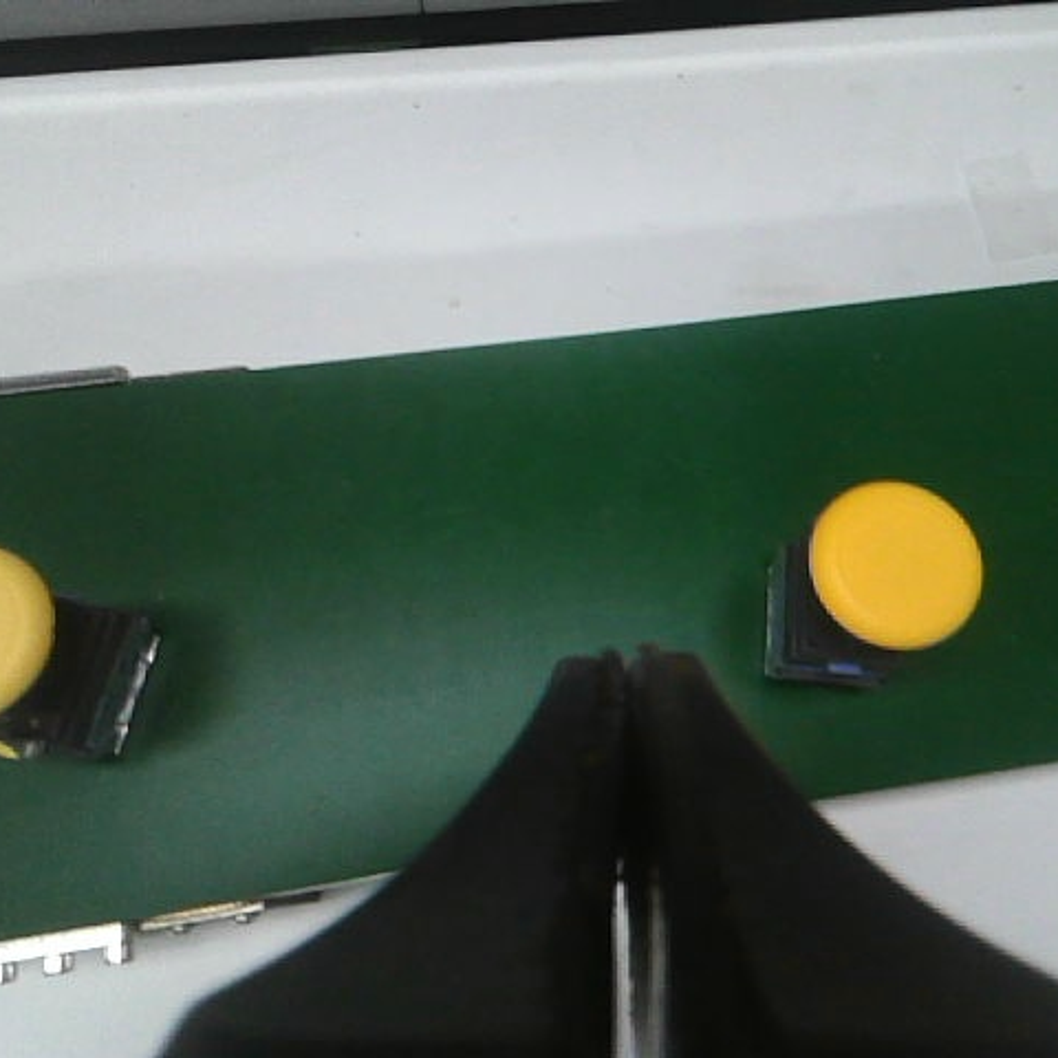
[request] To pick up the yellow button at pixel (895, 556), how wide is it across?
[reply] 3.9 cm
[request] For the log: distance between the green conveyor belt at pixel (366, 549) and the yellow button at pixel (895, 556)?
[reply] 14.5 cm
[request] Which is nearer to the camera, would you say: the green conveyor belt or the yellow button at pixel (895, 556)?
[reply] The yellow button
